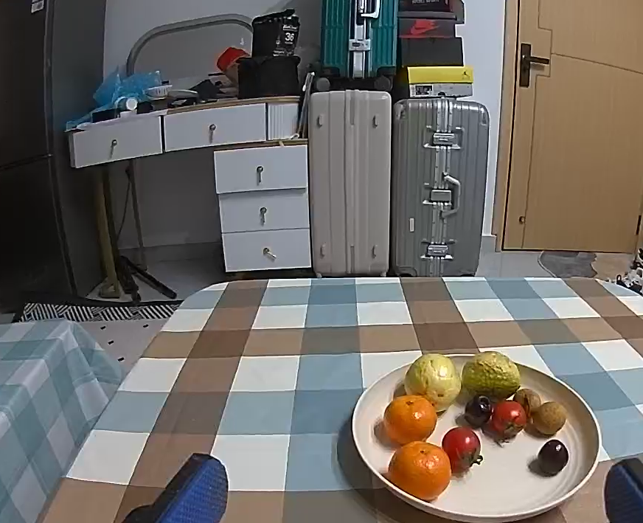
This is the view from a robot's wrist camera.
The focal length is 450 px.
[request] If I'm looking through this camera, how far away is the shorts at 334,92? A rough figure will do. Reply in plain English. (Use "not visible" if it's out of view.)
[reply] not visible
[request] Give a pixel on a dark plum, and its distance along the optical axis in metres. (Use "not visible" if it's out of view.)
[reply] 552,456, 0.3 metres
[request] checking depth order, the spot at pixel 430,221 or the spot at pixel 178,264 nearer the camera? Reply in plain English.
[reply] Looking at the spot at pixel 430,221 and the spot at pixel 178,264, what sits nearer the lens is the spot at pixel 430,221.
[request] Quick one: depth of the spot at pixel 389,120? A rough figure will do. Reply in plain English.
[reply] The spot at pixel 389,120 has a depth from the camera of 1.8 metres.
